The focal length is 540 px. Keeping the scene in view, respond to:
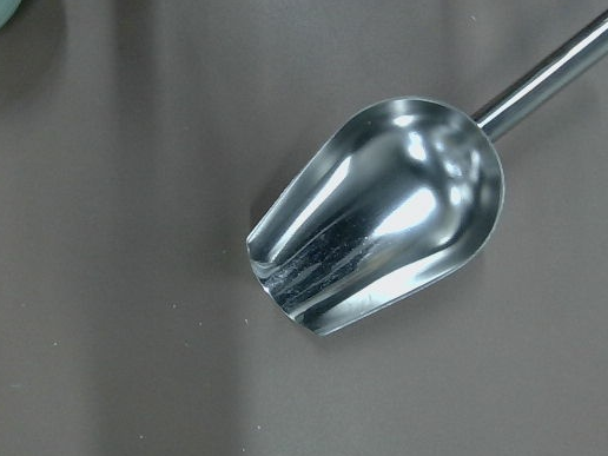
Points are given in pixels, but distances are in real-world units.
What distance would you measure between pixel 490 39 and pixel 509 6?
2.3 centimetres

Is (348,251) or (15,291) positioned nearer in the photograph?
(348,251)

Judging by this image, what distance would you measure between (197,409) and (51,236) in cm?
13.5

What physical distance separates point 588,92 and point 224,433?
295 mm

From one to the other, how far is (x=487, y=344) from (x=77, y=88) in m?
0.287

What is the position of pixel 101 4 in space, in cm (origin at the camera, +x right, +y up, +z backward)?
(-12.1, 13.4, -32.6)

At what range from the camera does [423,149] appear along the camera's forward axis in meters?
0.297

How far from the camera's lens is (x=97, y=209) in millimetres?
325

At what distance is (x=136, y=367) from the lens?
324mm

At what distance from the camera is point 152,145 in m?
0.325

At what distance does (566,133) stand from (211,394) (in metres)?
0.260

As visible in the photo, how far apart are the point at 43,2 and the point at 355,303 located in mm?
258

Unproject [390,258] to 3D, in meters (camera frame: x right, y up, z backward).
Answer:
(0.048, -0.017, -0.302)

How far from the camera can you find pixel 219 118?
1.064ft

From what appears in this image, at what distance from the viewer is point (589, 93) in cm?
32.0

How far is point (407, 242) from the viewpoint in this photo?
11.87 inches

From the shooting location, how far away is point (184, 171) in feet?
1.065

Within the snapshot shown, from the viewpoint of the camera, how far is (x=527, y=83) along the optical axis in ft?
0.903

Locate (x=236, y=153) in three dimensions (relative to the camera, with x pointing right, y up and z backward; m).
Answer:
(-0.040, 0.044, -0.324)
